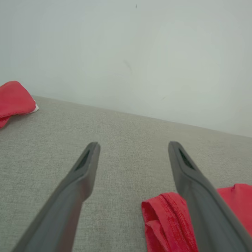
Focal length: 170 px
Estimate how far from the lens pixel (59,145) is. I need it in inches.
10.1 inches
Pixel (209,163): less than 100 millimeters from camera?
no
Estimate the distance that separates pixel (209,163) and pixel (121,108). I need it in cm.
40.3 centimeters
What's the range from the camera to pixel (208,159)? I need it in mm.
328 millimeters
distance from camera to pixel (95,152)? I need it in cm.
9.4 centimeters
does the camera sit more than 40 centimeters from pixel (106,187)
no
